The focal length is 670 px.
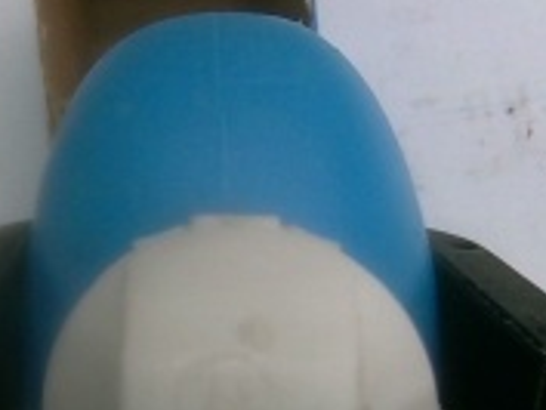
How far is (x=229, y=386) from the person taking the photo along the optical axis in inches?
2.22

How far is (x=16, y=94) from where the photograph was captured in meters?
0.399

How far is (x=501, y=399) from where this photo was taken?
0.275ft

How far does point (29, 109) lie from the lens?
40.0cm

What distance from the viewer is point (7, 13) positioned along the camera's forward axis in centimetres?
40.1

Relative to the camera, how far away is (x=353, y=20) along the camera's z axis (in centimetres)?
42.2

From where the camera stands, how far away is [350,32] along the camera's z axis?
42.1cm

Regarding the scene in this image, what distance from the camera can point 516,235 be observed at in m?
0.425

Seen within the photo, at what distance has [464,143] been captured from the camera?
42.5 cm
